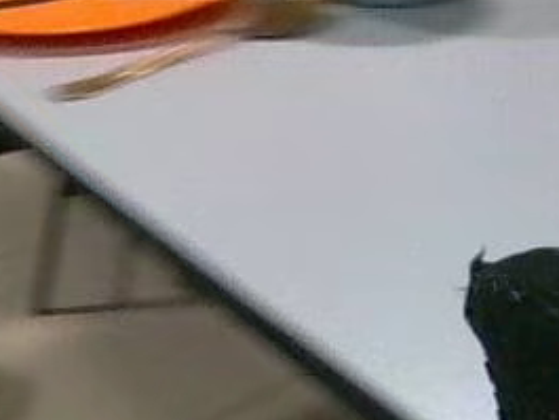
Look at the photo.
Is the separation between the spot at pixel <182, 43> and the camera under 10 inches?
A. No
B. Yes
A
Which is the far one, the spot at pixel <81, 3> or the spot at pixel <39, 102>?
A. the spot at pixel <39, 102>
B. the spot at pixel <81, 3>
B
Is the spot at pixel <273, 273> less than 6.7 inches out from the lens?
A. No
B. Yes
A
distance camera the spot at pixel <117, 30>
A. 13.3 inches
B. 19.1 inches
B
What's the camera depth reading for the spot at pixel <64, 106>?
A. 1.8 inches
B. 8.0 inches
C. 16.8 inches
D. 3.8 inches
C
